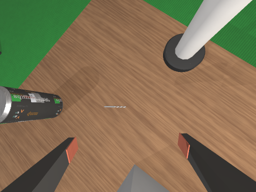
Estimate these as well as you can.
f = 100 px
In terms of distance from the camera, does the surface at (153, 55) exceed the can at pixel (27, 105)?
Yes
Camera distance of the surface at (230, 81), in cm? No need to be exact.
About 24 centimetres
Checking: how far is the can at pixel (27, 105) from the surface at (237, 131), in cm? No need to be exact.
About 43 centimetres
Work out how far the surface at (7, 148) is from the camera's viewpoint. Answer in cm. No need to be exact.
About 30 centimetres
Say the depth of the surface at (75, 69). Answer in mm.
About 295 millimetres
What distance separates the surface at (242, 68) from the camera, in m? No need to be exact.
About 0.24 metres
